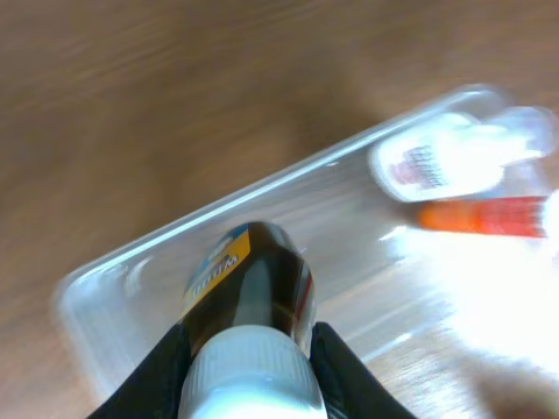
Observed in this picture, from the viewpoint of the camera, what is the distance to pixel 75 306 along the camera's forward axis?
11.97 inches

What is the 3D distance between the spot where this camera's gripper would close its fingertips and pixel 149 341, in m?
0.256

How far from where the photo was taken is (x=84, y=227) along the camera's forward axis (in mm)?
307

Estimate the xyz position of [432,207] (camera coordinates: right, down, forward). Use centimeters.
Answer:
(13.6, -0.2, 34.7)

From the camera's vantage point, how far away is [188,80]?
32.7cm

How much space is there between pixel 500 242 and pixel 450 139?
0.181 meters

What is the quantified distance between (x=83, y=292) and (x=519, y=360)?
41.6 cm

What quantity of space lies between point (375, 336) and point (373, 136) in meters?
0.186

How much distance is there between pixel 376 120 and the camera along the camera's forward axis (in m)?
0.360

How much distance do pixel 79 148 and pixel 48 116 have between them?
3.7 cm

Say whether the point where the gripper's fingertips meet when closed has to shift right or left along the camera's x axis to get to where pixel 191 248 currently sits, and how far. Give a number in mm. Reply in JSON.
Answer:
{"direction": "left", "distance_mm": 69}

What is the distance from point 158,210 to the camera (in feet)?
1.048

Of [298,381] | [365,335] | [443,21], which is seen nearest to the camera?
[298,381]

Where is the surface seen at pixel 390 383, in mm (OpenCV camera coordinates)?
(103, 162, 357)

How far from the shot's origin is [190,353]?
0.093 m

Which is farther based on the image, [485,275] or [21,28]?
[485,275]

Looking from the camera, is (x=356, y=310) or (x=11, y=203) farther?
(x=356, y=310)

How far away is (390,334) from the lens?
1.175 feet

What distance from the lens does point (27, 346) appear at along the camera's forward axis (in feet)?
0.971

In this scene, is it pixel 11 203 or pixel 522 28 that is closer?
pixel 11 203

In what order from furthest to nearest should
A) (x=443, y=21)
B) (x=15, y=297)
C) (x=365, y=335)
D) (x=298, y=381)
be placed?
(x=443, y=21)
(x=365, y=335)
(x=15, y=297)
(x=298, y=381)

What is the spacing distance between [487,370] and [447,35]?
1.076ft

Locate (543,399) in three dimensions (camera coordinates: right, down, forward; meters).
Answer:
(0.261, 0.189, 0.389)

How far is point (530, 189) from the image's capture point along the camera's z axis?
39.0 cm

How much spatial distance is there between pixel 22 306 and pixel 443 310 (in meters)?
0.374

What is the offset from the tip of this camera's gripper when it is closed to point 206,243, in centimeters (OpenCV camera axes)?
(-5.6, -0.4, 23.0)

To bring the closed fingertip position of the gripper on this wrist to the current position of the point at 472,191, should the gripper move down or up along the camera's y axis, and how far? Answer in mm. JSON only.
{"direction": "up", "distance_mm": 47}
